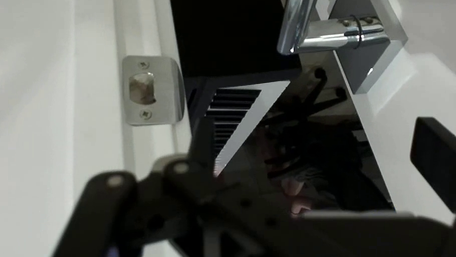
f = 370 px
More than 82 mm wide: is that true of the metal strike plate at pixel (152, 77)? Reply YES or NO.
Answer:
NO
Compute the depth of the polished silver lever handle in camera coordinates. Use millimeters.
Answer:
Its depth is about 245 mm.
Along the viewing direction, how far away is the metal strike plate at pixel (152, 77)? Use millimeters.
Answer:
Estimated at 246 mm.
